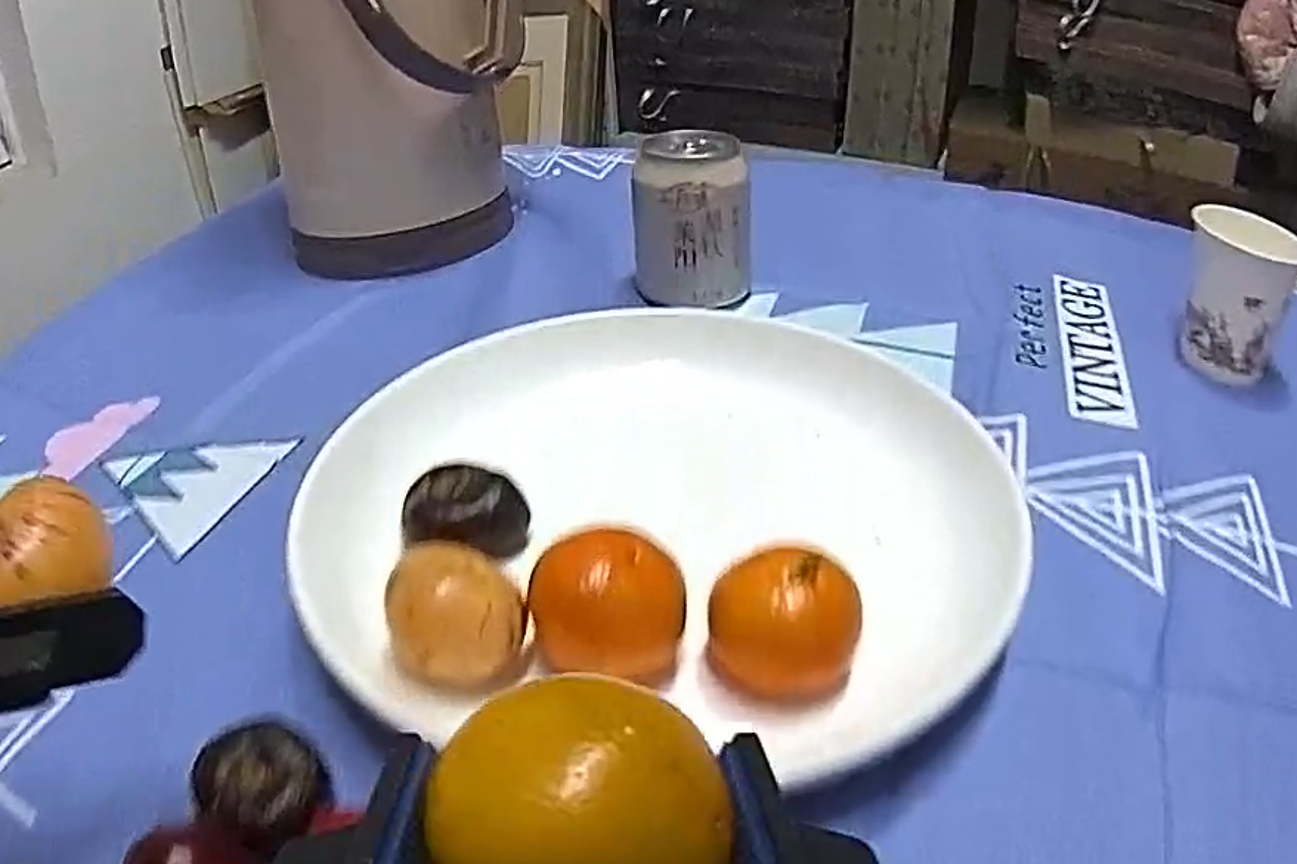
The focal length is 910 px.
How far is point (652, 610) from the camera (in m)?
0.26
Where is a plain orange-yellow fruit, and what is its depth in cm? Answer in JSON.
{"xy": [573, 807], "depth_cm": 9.6}
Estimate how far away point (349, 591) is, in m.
0.30
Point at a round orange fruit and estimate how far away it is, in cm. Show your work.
Pixel: (788, 613)
Opposite edges: (785, 545), (785, 700)
Size in pixels = 700 − 545 = 155 px
True size ≈ 4.5 cm
Depth = focal length × true size / size in pixels = 910 × 4.5 / 155 = 26.4 cm
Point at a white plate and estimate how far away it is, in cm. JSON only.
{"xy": [721, 434], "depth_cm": 38.0}
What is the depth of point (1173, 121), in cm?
102.9
